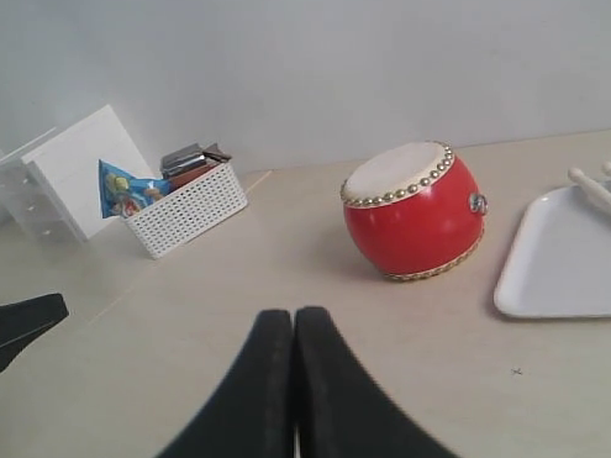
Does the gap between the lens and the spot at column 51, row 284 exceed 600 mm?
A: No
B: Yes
B
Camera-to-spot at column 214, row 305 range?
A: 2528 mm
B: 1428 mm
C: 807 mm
C
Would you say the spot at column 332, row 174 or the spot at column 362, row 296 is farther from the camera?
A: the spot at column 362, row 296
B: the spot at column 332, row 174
B
